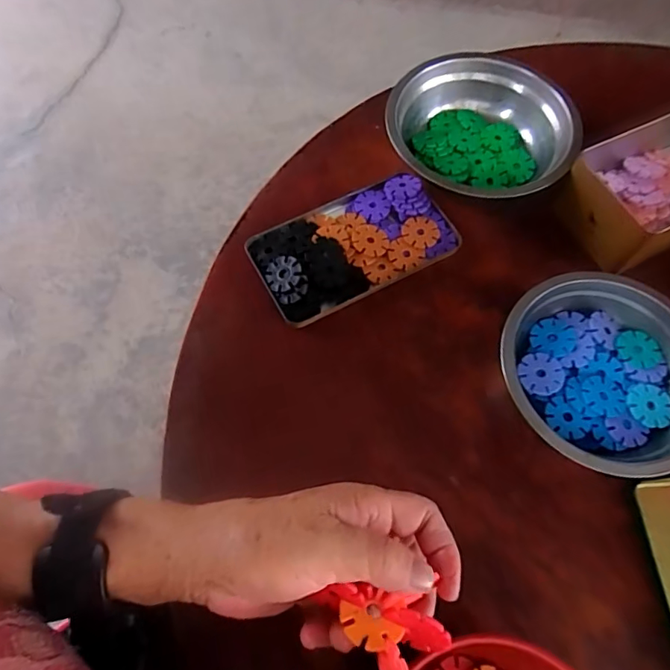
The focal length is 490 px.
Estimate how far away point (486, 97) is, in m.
0.417
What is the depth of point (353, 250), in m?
0.406
